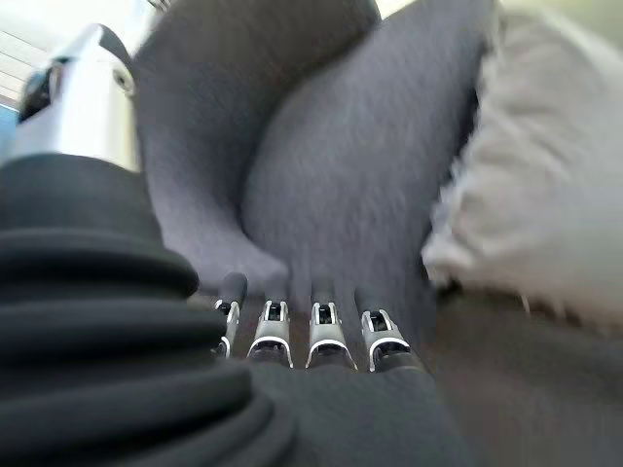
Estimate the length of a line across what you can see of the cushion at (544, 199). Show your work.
Actual size ~ 33.3 cm
Endpoints: (520, 296), (588, 29)
Size in the image = sqrt((588 - 520)**2 + (296 - 29)**2) = 276 px
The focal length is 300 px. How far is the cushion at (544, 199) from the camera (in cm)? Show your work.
Depth = focal length * actual size / size in the image = 300 * 33.3 / 276 = 36.2 cm
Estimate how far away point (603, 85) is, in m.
0.352
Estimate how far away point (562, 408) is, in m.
0.489
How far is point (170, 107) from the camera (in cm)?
80.7
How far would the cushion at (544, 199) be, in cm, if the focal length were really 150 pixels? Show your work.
Depth = focal length * actual size / size in the image = 150 * 33.3 / 276 = 18.1 cm
